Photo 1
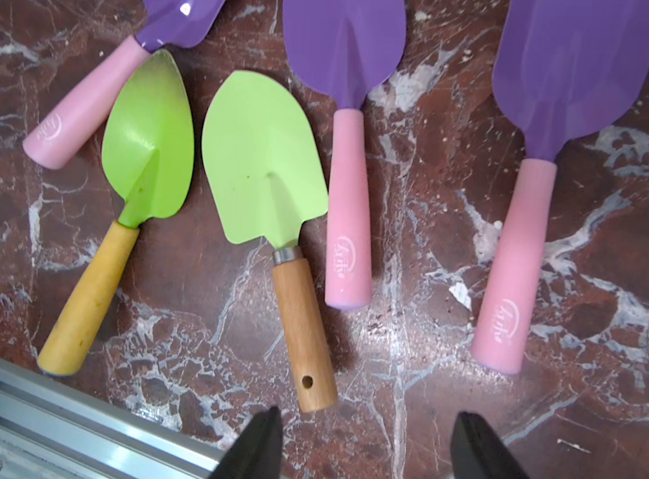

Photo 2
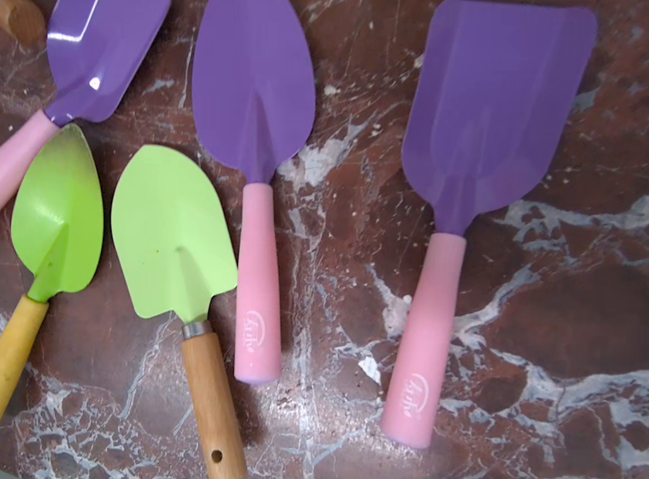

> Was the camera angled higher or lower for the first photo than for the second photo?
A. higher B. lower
B
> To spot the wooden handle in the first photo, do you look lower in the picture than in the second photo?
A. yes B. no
B
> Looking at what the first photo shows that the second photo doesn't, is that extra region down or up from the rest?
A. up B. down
B
